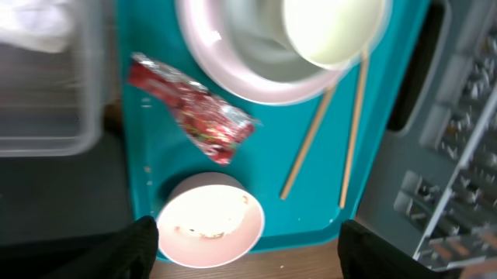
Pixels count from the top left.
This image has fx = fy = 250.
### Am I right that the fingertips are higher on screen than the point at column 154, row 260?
yes

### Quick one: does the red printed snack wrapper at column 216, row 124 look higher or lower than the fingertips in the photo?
higher

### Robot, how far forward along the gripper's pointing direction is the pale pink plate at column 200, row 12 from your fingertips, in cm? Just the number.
17.4

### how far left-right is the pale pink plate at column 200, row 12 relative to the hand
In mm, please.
left 42

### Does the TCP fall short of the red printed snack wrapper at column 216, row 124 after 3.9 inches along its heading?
yes

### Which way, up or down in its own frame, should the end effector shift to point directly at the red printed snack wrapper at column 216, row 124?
down

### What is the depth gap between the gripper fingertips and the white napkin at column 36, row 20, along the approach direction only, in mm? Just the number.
123

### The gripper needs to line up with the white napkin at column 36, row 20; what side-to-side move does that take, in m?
left 0.148

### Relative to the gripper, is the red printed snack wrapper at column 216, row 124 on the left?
yes

